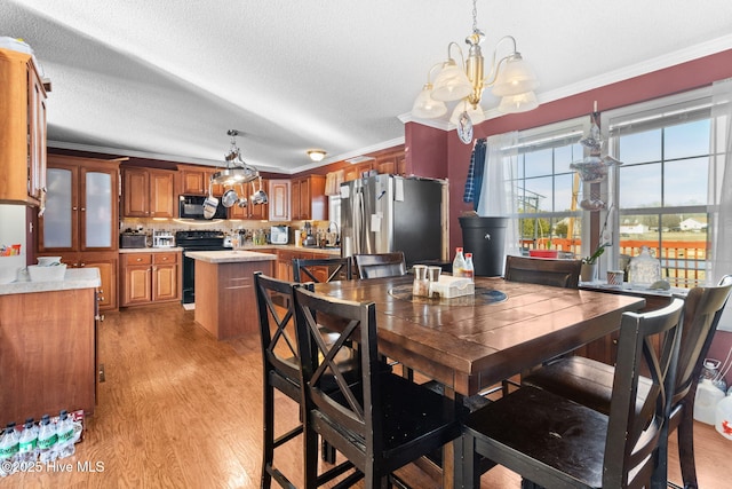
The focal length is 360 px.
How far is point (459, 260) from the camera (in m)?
1.880
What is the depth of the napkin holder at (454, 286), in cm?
168.5
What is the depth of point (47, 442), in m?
1.804
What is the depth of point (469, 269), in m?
1.854
